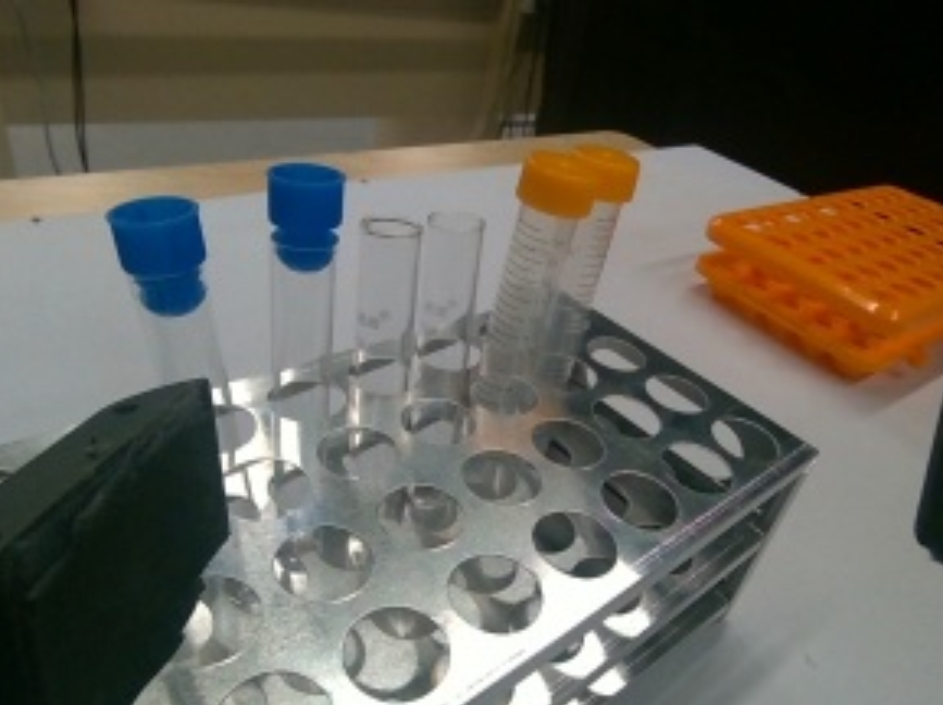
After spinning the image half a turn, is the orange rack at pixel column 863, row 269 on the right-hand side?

no

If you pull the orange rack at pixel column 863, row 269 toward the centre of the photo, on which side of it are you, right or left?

left

